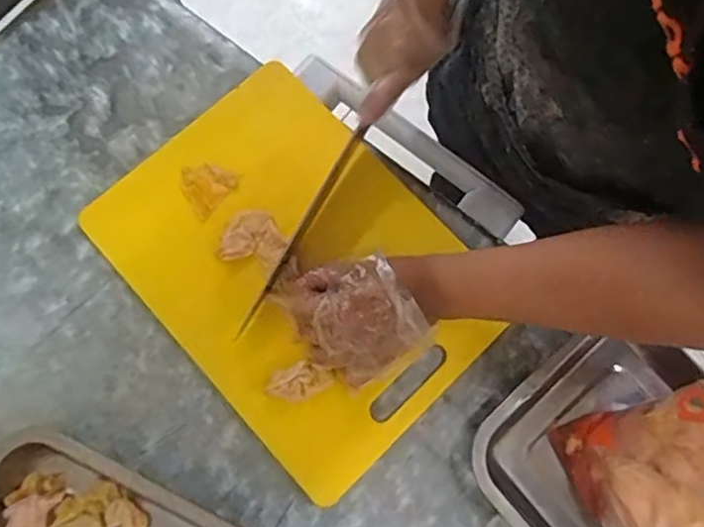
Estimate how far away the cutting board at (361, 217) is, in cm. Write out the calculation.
Edge pixels: (174, 135), (417, 420)
Real size ≈ 34.3 cm
Size in the image = √((417 - 174)² + (420 - 135)²) = 375 px
Focal length ≈ 630 px
Distance from the camera = focal length · real size / size in the image = 630 · 34.3 / 375 = 57.6 cm
